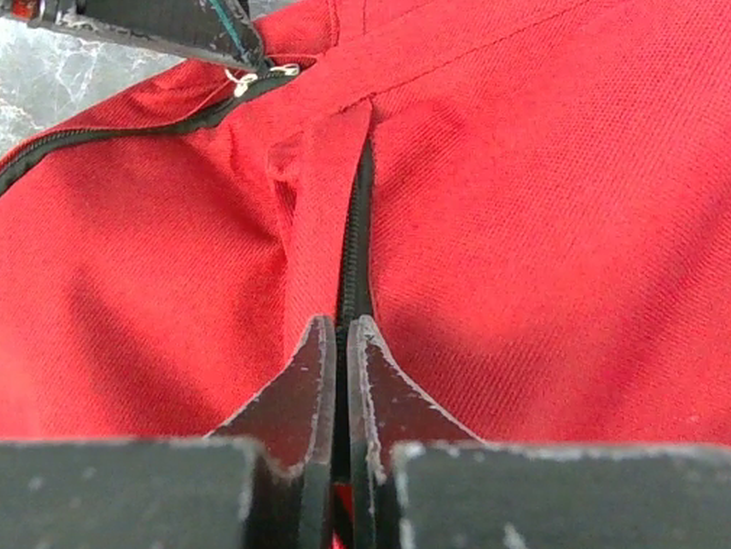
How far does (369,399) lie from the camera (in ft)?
0.309

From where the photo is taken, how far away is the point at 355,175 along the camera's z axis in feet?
0.653

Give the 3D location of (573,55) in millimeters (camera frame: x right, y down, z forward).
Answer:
(68, -72, 204)

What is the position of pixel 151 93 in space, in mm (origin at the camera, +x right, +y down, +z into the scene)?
(-86, -73, 246)

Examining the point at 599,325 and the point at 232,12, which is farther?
the point at 232,12

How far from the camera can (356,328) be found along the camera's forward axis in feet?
0.440

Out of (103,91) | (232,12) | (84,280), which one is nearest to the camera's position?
(84,280)

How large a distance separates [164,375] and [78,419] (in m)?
0.028

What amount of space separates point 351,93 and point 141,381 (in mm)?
118

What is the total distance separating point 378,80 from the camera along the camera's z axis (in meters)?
0.213

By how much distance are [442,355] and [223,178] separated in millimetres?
108

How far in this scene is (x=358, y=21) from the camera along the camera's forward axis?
241 millimetres

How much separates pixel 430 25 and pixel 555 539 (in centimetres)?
20.6

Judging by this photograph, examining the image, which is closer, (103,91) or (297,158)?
(297,158)

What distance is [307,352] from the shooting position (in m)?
0.116

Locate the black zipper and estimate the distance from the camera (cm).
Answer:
(31, 157), 22.4 cm

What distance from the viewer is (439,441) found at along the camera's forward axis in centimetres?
7.9

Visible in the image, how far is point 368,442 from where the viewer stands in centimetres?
7.9
